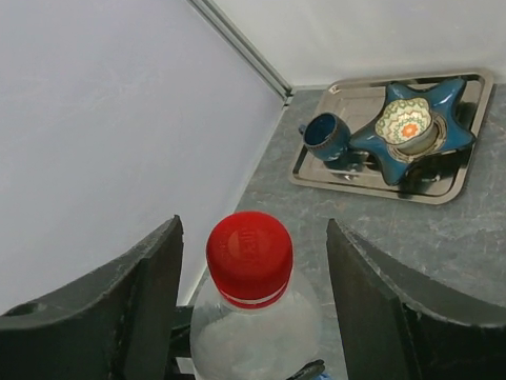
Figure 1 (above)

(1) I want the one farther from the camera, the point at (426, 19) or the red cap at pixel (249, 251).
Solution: The point at (426, 19).
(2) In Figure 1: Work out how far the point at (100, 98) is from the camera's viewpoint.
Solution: 76.2 centimeters.
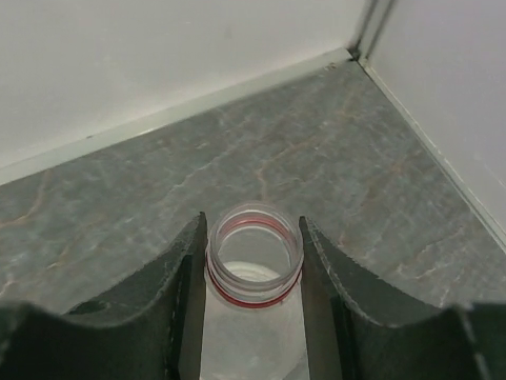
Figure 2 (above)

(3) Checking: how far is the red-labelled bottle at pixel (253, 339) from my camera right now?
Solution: 18.2 centimeters.
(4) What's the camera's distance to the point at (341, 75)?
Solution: 55.8 centimeters.
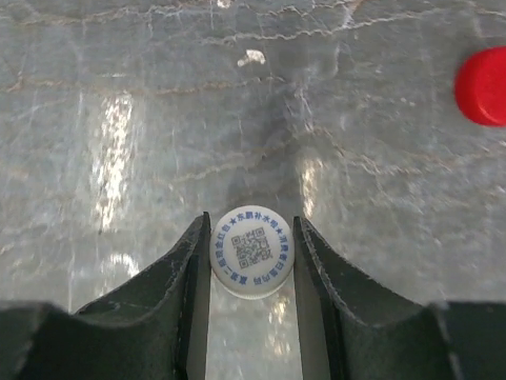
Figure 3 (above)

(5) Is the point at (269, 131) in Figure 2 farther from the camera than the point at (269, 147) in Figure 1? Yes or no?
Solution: No.
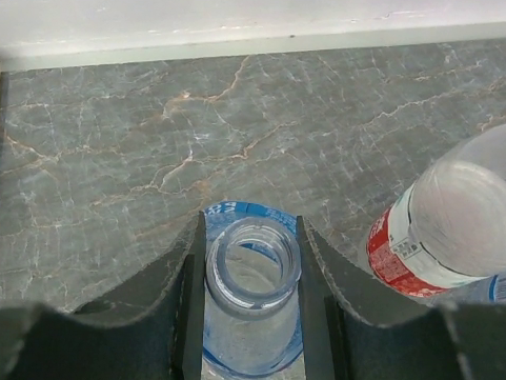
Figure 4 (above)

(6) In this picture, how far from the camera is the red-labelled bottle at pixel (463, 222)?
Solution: 18.3 centimeters.
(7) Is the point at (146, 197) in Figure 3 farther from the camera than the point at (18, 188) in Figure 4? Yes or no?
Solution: No.
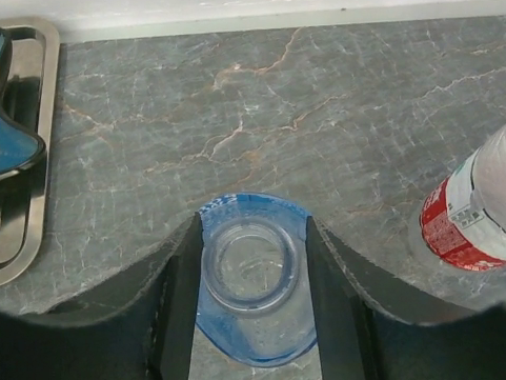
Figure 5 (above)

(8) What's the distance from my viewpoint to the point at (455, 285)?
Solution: 31.3 centimeters.
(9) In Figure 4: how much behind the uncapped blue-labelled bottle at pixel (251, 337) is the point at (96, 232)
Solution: 17.3 centimeters.
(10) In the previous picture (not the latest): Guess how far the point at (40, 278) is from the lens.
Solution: 32.0 centimeters.
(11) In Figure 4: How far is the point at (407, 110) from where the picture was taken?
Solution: 38.7 centimeters.
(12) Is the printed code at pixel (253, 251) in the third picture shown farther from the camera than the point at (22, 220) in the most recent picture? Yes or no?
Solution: No.
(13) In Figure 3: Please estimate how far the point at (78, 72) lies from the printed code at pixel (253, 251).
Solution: 10.5 centimeters.
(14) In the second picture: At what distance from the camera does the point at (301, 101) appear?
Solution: 53.2 centimeters.
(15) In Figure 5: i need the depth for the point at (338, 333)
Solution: 9.4 centimeters.
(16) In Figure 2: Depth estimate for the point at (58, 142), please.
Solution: 47.5 centimeters.
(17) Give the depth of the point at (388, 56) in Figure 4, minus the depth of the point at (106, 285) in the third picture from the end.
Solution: 22.6 centimeters.
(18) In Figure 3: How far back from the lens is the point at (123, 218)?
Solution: 17.8 centimeters.
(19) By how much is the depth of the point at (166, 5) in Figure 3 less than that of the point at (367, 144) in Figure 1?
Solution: 56.0 centimeters.
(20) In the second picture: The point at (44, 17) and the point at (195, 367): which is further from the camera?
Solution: The point at (44, 17).
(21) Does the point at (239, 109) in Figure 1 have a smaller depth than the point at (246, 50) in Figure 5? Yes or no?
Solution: No.
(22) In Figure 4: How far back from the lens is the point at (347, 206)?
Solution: 35.0 centimeters.
